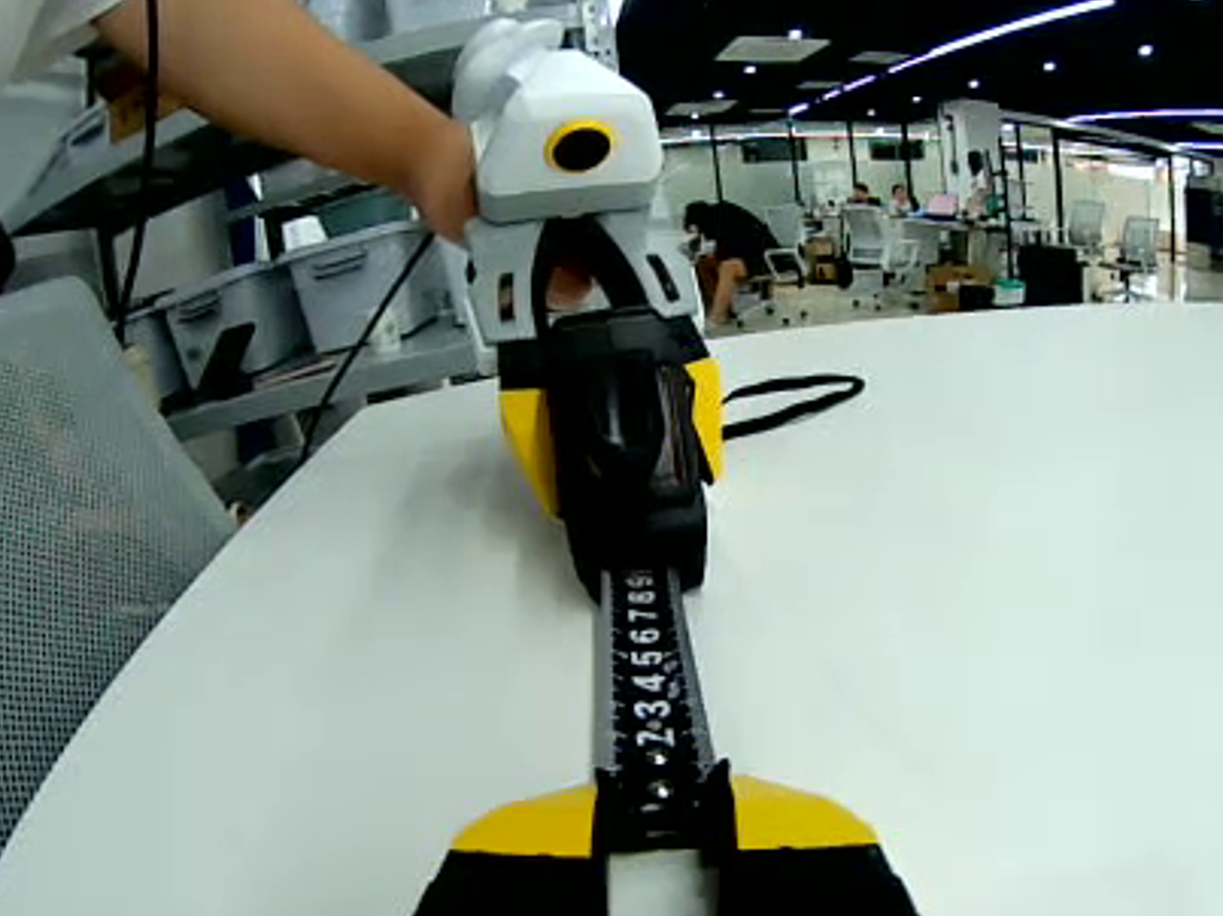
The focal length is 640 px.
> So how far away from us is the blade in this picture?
The distance from the camera to the blade comes out to 5.2 inches.
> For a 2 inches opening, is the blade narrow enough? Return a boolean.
true
